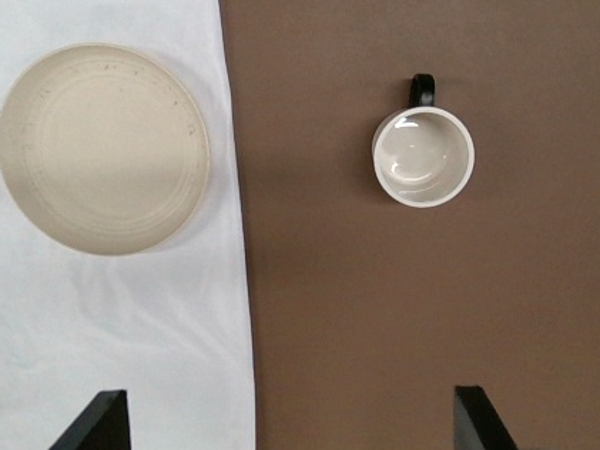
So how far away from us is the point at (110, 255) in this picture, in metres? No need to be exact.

Around 0.62 metres.

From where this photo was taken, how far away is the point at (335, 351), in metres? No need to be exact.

Around 0.65 metres.

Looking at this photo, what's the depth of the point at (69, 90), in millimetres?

Around 591 millimetres.

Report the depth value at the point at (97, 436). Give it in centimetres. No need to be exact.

Around 13 centimetres.

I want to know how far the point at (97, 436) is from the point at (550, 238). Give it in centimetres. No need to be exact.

Around 57 centimetres.

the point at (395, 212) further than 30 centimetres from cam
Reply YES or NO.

YES.

